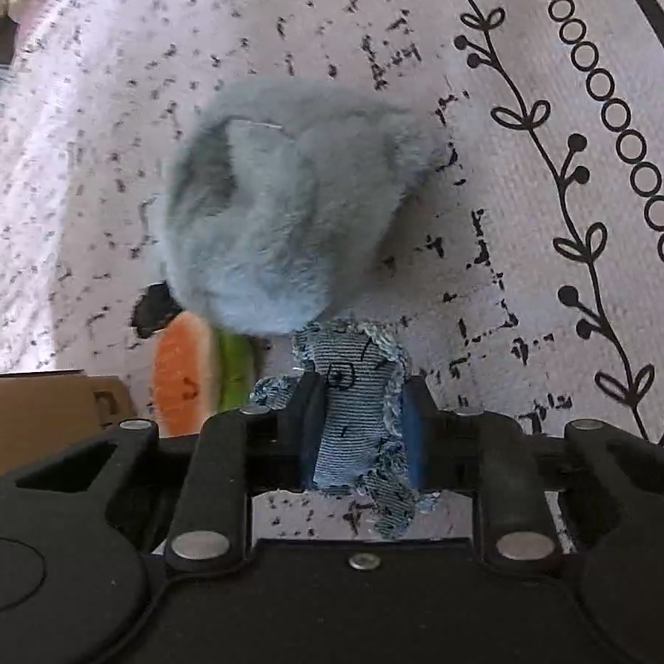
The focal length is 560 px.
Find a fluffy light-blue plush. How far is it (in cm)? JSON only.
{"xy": [288, 180], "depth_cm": 14.9}
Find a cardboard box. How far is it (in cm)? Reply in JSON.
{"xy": [12, 421], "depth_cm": 21.8}
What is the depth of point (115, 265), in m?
0.30
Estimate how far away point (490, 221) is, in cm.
17.1
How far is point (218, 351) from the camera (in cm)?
20.1
